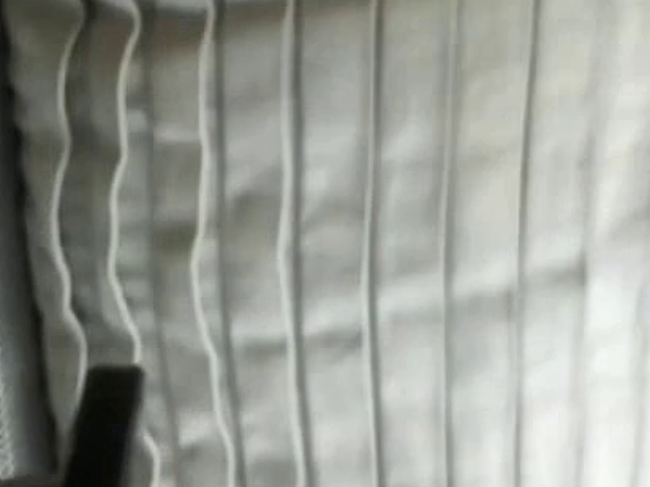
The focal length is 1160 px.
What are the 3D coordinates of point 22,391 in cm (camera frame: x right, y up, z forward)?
(-6.1, -3.0, 22.7)

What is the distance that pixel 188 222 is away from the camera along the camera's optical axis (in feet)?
0.730

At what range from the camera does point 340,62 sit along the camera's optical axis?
0.718 ft

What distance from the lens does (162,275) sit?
0.738ft

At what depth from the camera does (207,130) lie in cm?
21.8

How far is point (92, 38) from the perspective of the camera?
0.217 metres

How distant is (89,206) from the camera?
22.3 cm

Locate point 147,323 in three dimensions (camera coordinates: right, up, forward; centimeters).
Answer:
(-3.5, -1.6, 22.7)

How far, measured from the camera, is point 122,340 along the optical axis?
0.229m

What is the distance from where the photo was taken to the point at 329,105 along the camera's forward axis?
22.0 cm

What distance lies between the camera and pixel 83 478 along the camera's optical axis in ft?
0.408
